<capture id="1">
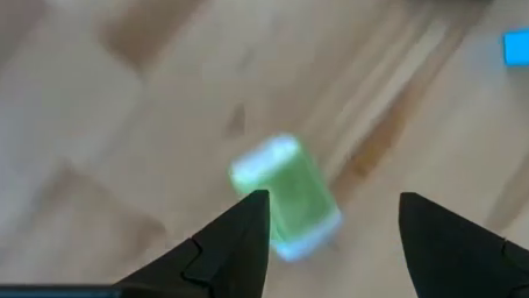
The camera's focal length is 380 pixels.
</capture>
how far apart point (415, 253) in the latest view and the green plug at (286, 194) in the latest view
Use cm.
About 5.7 cm apart.
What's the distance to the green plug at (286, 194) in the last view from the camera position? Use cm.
Close to 13.6 cm.
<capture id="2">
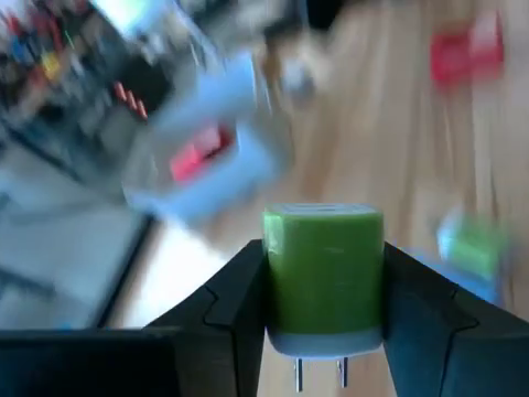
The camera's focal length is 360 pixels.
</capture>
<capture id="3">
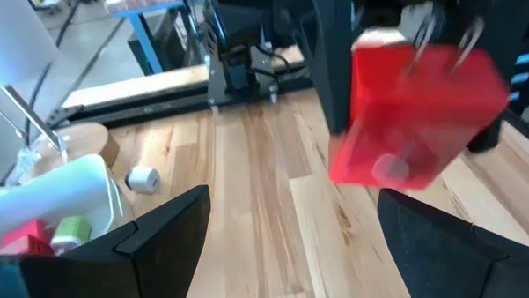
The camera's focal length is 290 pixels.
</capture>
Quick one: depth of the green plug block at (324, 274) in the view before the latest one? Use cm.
Its depth is about 8.2 cm.
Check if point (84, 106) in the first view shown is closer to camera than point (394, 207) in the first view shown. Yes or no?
Yes
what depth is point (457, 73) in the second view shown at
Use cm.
Close to 30.8 cm.
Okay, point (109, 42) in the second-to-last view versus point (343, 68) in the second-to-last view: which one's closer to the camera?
Point (343, 68) in the second-to-last view is in front.
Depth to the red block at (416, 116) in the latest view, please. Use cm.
Roughly 8.9 cm.
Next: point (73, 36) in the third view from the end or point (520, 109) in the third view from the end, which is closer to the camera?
That would be point (73, 36) in the third view from the end.
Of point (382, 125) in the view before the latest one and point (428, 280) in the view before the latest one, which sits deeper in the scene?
It's point (382, 125) in the view before the latest one.
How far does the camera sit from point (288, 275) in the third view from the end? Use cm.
I'd estimate 17.3 cm.
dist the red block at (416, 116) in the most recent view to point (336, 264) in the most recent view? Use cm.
Approximately 23.7 cm.
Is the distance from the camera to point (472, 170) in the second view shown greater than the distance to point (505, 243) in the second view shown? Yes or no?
Yes
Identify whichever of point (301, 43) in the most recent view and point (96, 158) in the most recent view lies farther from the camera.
That would be point (96, 158) in the most recent view.
